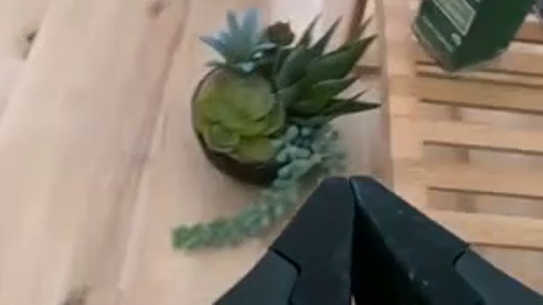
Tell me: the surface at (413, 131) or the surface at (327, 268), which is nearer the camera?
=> The surface at (327, 268)
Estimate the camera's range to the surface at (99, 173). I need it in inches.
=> 17.6 inches
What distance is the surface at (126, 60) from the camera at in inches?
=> 20.0 inches
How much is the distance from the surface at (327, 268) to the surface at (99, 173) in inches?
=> 15.8 inches
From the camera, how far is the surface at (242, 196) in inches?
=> 17.6 inches
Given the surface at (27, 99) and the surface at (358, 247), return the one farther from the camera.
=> The surface at (27, 99)
